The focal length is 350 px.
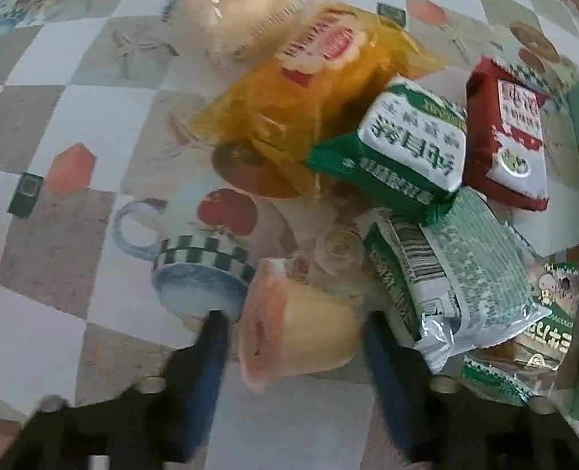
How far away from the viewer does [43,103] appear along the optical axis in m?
0.16

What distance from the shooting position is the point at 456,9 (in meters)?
0.19

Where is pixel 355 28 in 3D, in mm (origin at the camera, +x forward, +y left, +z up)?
(122, -27, 84)

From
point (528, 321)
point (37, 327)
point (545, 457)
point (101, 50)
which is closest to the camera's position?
point (545, 457)

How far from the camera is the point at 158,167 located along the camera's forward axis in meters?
0.15

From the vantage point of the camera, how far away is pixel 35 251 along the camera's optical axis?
0.463 feet

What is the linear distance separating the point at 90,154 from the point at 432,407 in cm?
18.1

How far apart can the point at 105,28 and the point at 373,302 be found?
0.761ft

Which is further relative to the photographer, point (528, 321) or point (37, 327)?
point (37, 327)

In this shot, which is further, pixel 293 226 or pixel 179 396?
pixel 293 226

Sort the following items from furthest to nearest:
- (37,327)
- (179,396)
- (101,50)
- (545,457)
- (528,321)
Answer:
1. (101,50)
2. (37,327)
3. (528,321)
4. (179,396)
5. (545,457)

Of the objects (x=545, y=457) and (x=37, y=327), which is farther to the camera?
(x=37, y=327)

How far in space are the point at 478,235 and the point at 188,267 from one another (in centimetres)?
12.1

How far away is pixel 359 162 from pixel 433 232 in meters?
0.04

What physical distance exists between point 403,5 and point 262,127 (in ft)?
0.52

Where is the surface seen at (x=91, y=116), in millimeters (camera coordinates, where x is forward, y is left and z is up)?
(160, 109, 65)

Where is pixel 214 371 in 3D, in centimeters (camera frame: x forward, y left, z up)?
(9.1, 2.1, -3.9)

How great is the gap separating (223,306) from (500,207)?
0.479 ft

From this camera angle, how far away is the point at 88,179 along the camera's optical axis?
15.1 cm

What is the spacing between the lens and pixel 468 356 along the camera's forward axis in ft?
0.41

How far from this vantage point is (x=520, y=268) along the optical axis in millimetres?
112

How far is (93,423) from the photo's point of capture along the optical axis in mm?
62

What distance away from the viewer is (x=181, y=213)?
15.0cm
